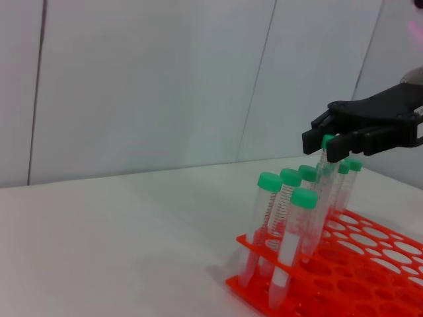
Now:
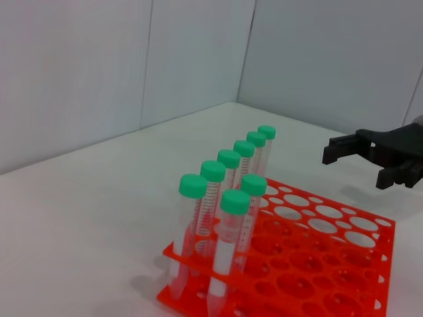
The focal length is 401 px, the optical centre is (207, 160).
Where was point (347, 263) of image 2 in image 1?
[414, 287]
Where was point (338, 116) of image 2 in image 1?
out of view
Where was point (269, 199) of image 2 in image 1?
[347, 226]
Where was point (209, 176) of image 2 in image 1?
[285, 179]
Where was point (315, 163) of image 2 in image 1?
[409, 218]
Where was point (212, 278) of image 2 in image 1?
[276, 268]
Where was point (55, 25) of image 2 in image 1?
[182, 60]
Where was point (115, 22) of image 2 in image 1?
[230, 65]
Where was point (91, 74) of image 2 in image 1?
[203, 105]
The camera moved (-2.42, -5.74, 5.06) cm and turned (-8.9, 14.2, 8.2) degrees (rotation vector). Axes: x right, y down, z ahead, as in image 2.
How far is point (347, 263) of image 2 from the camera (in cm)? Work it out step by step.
Match in image 1: (414, 287)
Lens distortion: small
Without the rotation = (414, 287) rotated by (8.9, -14.2, -8.2) degrees = (306, 193)
Shift in y = 193 − 263 = -70 px
Pixels from centre = 193 − 160 = 33 px
Depth = (focal length × move down − pixels from centre × move ahead) / shift = (401 × (-5.74) − 33 × 5.06) / (-70) = (-2301.74 − 166.98) / (-70) = -2468.72 / (-70) = 35.3 cm
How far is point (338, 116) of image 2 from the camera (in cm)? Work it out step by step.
Match in image 1: out of view, so can't triangulate
Depth ≈ 92.8 cm
